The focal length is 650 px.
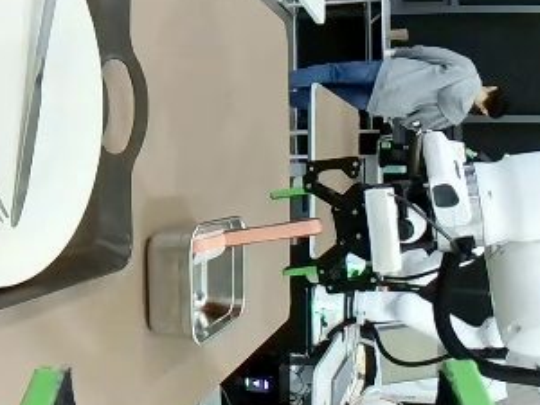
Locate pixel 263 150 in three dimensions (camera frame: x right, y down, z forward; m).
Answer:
(-0.010, -0.088, 1.102)

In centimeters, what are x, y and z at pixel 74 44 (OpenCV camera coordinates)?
(-15.2, -12.4, 48.7)

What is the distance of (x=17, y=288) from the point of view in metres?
0.429

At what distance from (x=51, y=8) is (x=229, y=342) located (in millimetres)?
607

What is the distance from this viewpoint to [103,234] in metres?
0.555

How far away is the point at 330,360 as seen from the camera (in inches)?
93.79

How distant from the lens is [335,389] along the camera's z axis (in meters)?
2.485

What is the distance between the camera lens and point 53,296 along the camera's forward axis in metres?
0.501

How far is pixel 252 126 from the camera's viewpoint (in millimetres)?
1053

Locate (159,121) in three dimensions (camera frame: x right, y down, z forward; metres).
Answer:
(-0.120, -0.088, 0.701)

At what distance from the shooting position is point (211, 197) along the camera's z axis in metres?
0.864

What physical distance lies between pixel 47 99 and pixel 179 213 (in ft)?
1.021

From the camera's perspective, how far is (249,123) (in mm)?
1023

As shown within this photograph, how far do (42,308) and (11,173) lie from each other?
0.391 ft

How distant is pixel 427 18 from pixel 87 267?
4640 mm

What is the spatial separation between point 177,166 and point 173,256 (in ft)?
0.444

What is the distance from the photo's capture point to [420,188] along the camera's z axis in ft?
2.015

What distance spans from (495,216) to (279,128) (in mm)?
642
